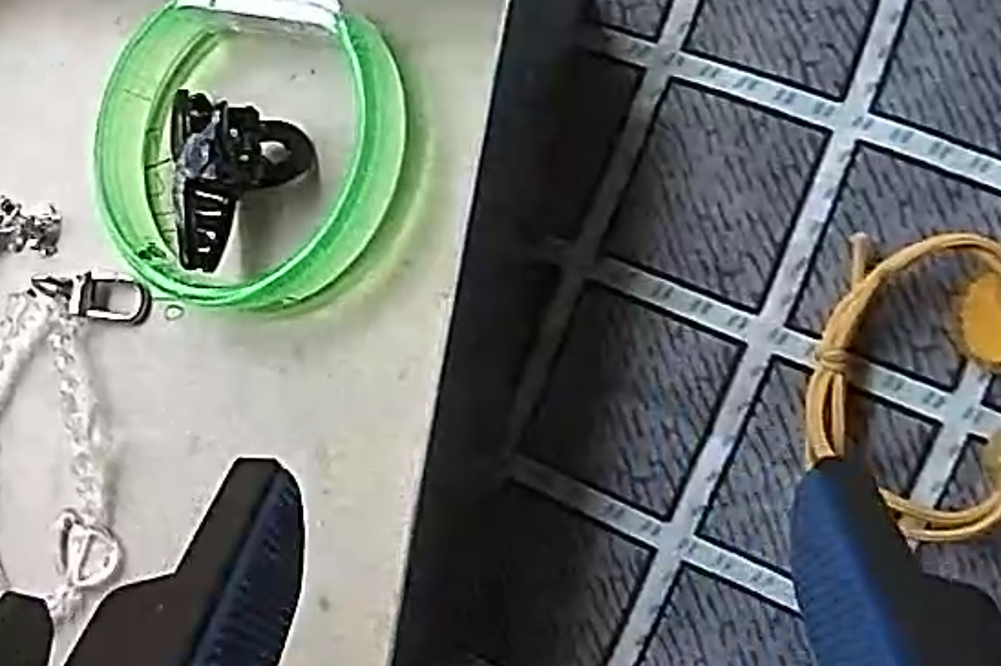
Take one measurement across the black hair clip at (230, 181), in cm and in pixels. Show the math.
Physical span ~ 2.6 cm
Opposite edges: (174, 181), (295, 181)
Span in the image = 295 - 174 = 121 px
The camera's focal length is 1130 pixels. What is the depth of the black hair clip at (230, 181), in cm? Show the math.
Depth = focal length * physical span / span in the image = 1130 * 2.6 / 121 = 24.3 cm
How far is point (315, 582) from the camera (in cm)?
22.7
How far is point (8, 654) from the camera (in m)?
0.174
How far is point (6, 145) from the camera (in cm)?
28.0
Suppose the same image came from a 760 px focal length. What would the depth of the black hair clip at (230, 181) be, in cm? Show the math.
Depth = focal length * physical span / span in the image = 760 * 2.6 / 121 = 16.3 cm
